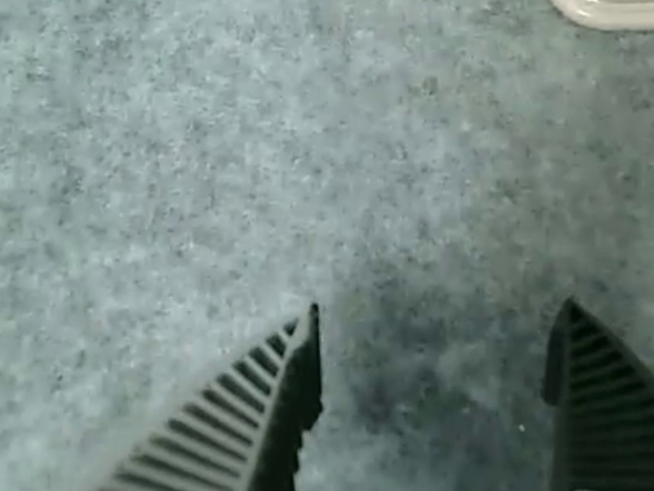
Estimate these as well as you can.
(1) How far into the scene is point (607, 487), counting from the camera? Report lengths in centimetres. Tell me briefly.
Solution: 8 centimetres, roughly.
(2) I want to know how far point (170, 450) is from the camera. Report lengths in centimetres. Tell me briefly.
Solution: 9 centimetres.
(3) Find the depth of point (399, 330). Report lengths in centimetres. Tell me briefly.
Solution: The depth is 16 centimetres.
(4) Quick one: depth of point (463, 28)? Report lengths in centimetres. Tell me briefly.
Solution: Close to 18 centimetres.
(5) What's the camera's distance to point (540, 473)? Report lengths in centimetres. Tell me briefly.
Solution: 15 centimetres or so.
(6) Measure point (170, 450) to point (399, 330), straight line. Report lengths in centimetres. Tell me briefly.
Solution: About 8 centimetres, straight-line.
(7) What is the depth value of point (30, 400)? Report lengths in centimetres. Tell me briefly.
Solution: It's roughly 17 centimetres from the lens.
